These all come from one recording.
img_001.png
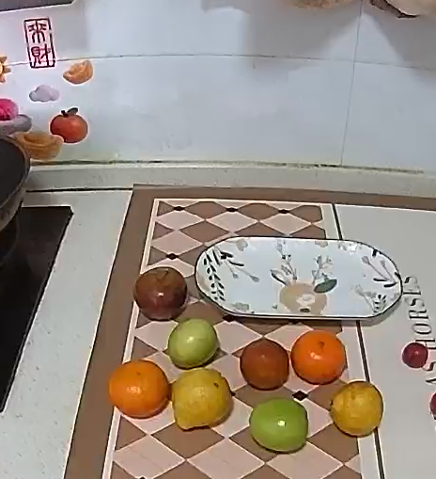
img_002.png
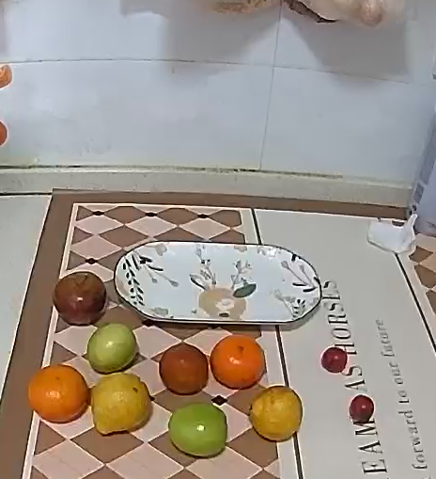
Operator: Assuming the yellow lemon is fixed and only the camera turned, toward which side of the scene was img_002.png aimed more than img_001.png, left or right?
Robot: right
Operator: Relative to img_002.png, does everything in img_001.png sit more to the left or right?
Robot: right
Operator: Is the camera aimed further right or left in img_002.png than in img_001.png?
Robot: right
